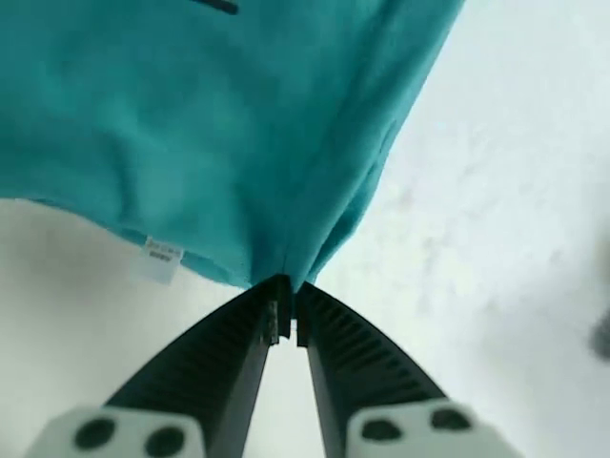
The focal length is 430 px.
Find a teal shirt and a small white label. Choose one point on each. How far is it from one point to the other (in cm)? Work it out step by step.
Teal shirt: pixel (233, 157), depth ≈ 16.2 cm
Small white label: pixel (159, 258), depth ≈ 18.6 cm
Difference in the image plane ≈ 5.4 cm
Depth difference = 18.6 − 16.2 = 2.4 cm
Straight-line distance = √(difference in the image plane² + depth difference²) = √(5.4² + 2.4²) = 5.9 cm
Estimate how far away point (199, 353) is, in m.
0.097
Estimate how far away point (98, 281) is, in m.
0.192
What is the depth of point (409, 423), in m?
0.075
